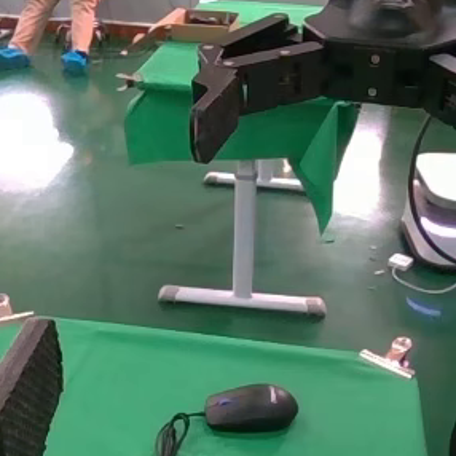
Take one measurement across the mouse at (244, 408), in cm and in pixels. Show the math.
Physical size ≈ 10.6 cm
Endpoints: (204, 408), (297, 408)
Size in the image = 297 - 204 = 93 px
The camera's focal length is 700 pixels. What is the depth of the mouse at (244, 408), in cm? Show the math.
Depth = focal length * physical size / size in the image = 700 * 10.6 / 93 = 79.8 cm
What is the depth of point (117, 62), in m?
4.935
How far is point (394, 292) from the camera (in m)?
2.511
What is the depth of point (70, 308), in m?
2.420
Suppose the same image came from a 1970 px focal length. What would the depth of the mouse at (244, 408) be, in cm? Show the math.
Depth = focal length * physical size / size in the image = 1970 * 10.6 / 93 = 224.5 cm
